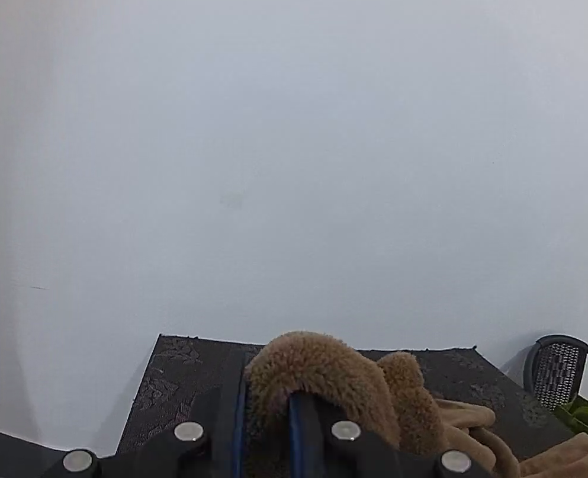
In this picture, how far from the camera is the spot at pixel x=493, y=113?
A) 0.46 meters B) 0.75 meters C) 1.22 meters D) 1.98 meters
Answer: B
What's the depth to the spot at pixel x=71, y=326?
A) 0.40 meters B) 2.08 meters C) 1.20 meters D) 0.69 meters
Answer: D
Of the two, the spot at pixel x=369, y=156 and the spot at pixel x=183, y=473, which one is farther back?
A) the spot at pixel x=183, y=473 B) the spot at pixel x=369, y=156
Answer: B
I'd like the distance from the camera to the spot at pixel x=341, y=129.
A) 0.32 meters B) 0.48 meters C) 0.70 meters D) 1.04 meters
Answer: C
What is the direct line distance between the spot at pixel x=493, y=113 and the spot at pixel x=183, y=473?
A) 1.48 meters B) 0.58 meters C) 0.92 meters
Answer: C
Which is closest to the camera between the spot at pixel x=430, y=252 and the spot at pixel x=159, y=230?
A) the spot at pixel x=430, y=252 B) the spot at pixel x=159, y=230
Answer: B
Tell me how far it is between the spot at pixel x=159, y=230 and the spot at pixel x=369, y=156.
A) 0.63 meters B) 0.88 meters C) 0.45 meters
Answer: C
